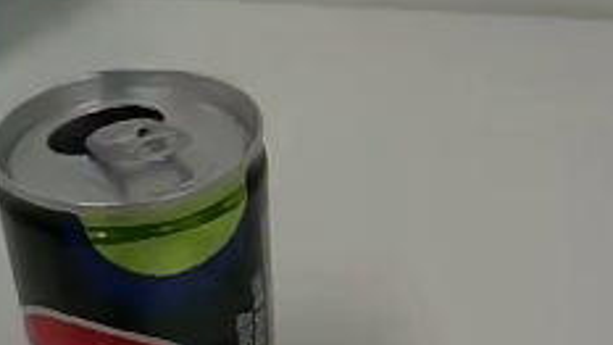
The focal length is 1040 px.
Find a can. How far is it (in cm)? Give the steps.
Position in the image: (138, 322)
Edges: (26, 340), (269, 307)
Apparent size = sqrt((269 - 26)**2 + (340 - 307)**2) = 245 px
True size ~ 4.9 cm
Distance = focal length * true size / apparent size = 1040 * 4.9 / 245 = 20.8 cm
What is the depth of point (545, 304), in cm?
30.1
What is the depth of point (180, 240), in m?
0.185
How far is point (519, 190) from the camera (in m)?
0.352
